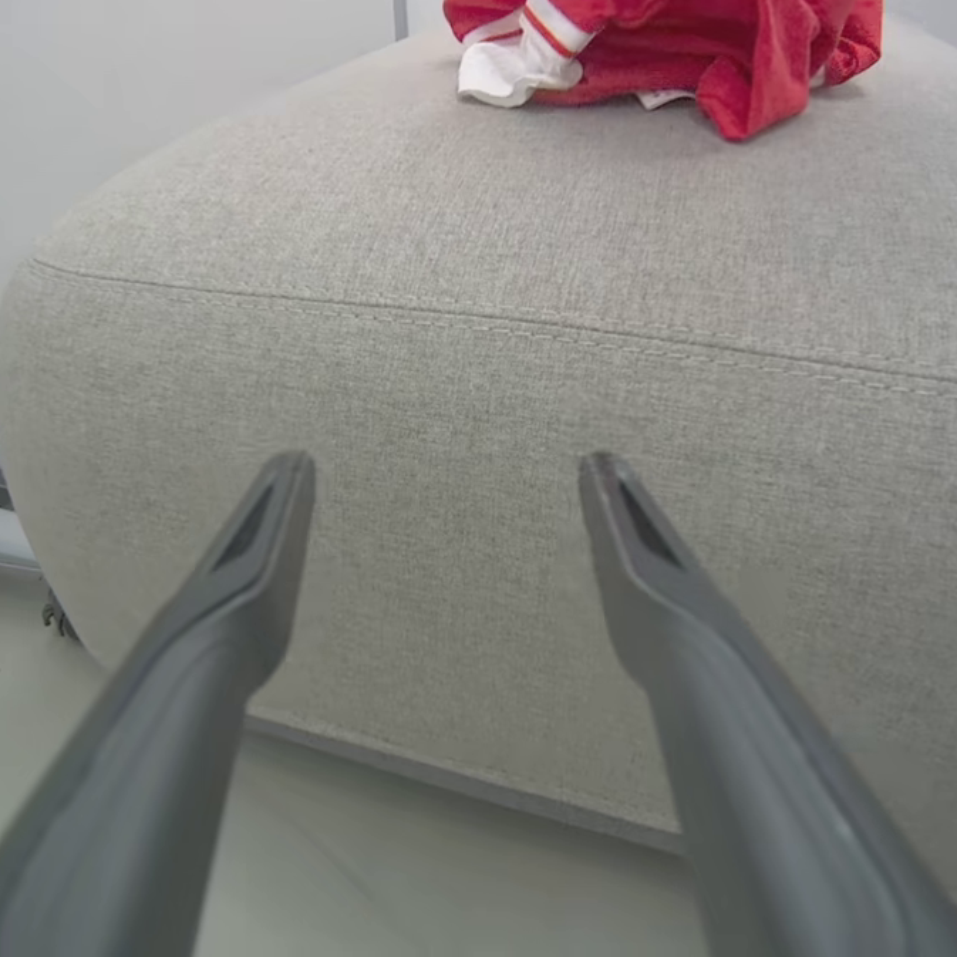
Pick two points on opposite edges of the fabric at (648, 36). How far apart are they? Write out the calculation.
Actual span ≈ 21.3 cm
Edge pixels: (457, 36), (879, 36)
Apparent span = 879 - 457 = 422 px
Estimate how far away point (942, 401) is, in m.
0.191
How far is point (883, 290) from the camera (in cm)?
20.7
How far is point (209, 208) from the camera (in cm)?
27.4
